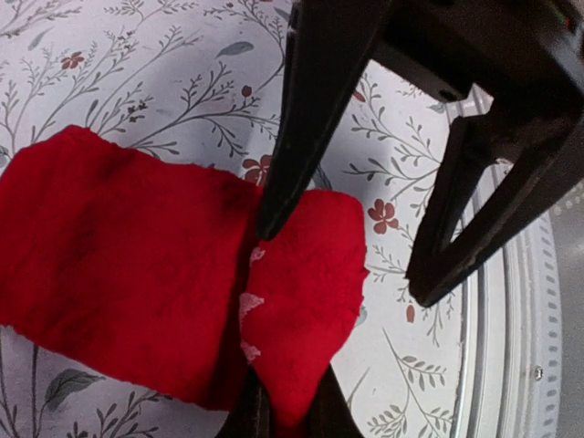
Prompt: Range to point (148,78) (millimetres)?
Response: Approximately 135 mm.

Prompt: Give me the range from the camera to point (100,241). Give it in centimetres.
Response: Approximately 9.4 cm.

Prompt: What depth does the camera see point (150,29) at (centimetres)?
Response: Approximately 14.9 cm.

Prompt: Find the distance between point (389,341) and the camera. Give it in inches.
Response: Approximately 4.9 in.

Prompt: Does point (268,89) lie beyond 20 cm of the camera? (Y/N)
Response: N.

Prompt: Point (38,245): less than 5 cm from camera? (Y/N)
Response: N.

